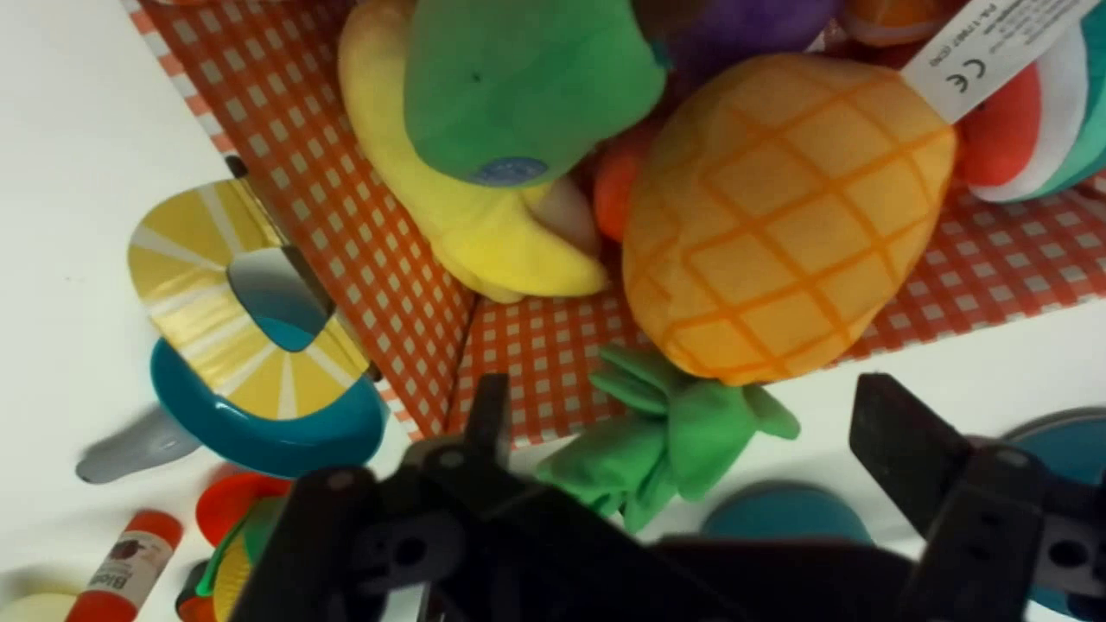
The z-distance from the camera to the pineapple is 158 mm.
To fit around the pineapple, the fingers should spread 96 mm.
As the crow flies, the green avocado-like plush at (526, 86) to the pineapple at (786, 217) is 72 mm.
